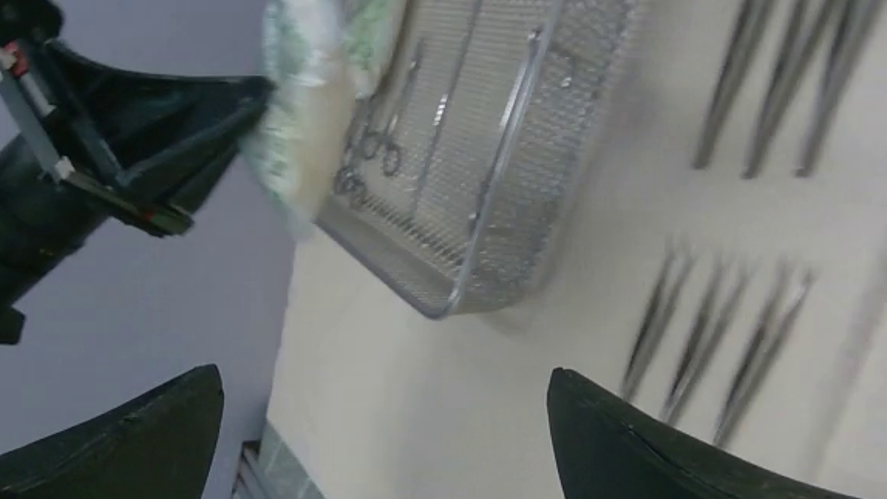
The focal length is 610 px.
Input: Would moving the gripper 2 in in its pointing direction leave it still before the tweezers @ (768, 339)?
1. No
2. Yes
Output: 2. Yes
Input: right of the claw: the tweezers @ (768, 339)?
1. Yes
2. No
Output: 1. Yes
